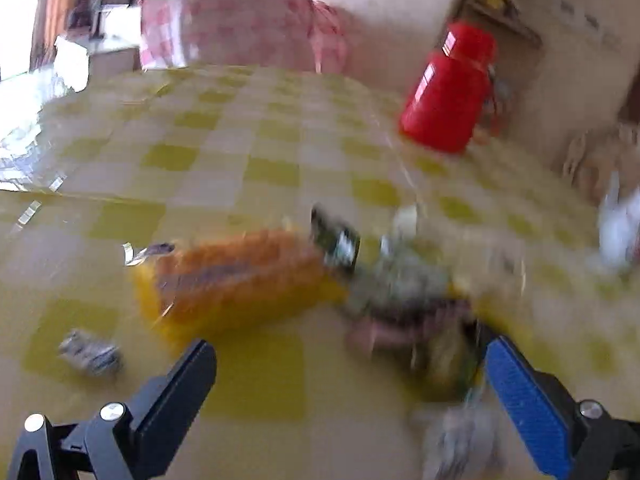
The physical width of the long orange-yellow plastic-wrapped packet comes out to 5.1 cm.
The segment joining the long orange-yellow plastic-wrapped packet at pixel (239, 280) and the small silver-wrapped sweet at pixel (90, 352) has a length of 8.9 cm.
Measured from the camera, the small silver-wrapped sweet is 11.6 cm away.
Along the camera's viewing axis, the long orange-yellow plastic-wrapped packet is 15.7 cm out.
